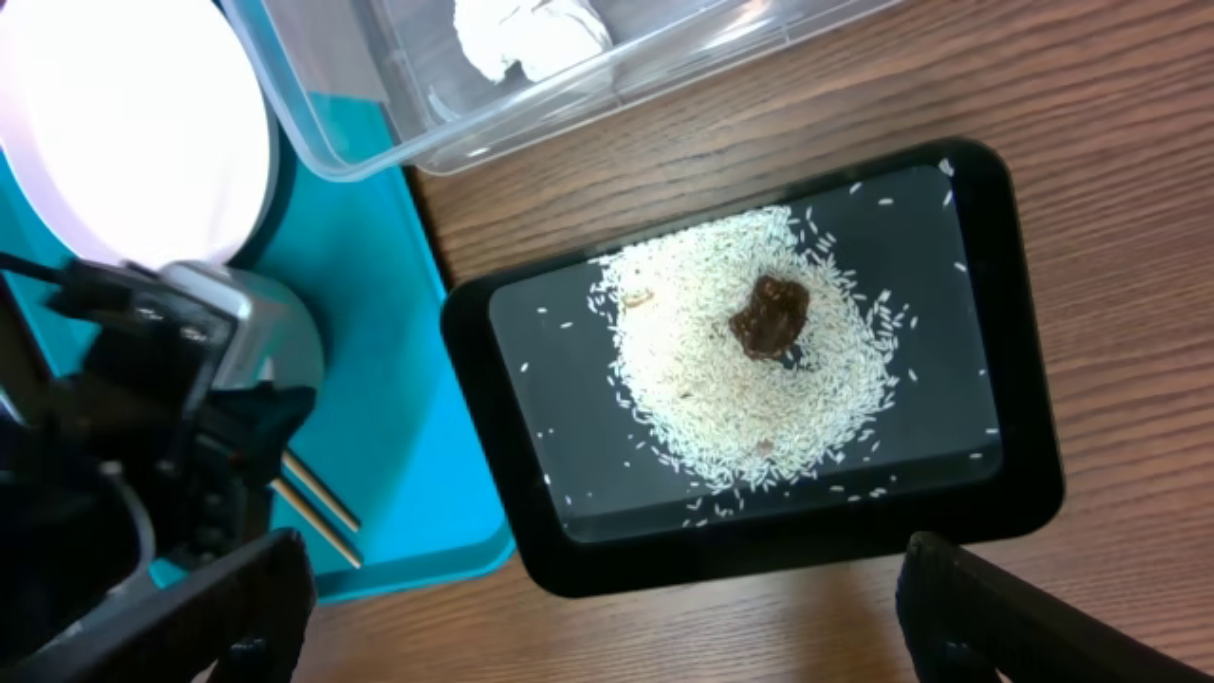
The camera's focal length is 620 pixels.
> Planning a pinch grasp: is the rice at [799, 410] narrower than the 70 mm finger gap?
no
> Distance of the rice at [799, 410] from the lens (mm)? Reply in plain English.
Somewhere near 328 mm.
